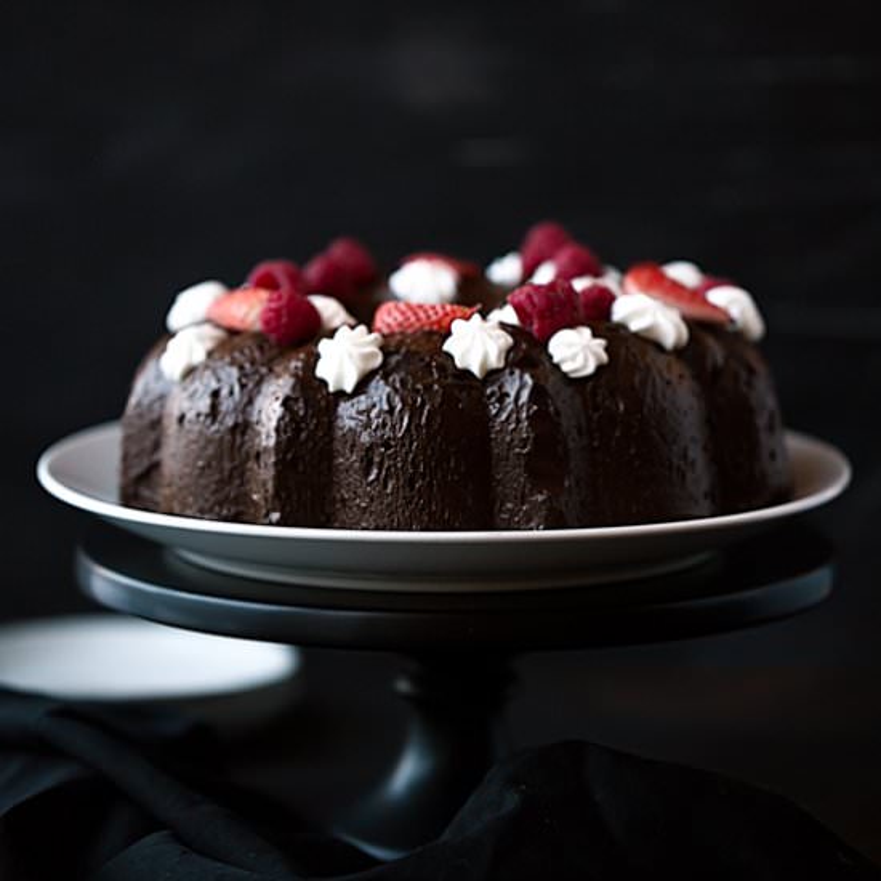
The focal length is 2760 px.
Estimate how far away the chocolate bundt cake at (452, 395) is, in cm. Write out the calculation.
Opposite edges: (127, 395), (776, 391)
Real size ≈ 22.5 cm
Size in the image = √((776 - 127)² + (395 - 391)²) = 649 px
Depth = focal length × real size / size in the image = 2760 × 22.5 / 649 = 95.7 cm
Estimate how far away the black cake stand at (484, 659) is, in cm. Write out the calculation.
Opposite edges: (75, 578), (836, 574)
Real size ≈ 26.1 cm
Size in the image = √((836 - 75)² + (578 - 574)²) = 761 px
Depth = focal length × real size / size in the image = 2760 × 26.1 / 761 = 94.7 cm
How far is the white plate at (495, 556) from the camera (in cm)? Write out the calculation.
Opposite edges: (35, 475), (844, 490)
Real size ≈ 27.1 cm
Size in the image = √((844 - 35)² + (490 - 475)²) = 809 px
Depth = focal length × real size / size in the image = 2760 × 27.1 / 809 = 92.5 cm
